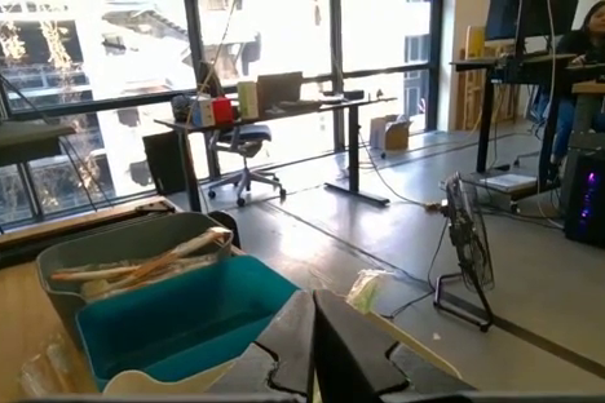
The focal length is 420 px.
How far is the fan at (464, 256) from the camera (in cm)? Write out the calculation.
Physical span ~ 58.9 cm
Endpoints: (464, 184), (464, 319)
Span in the image = 319 - 184 = 135 px
Depth = focal length * physical span / span in the image = 420 * 58.9 / 135 = 183.2 cm
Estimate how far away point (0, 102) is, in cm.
132.2
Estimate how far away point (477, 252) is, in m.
1.729
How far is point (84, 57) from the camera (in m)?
3.207
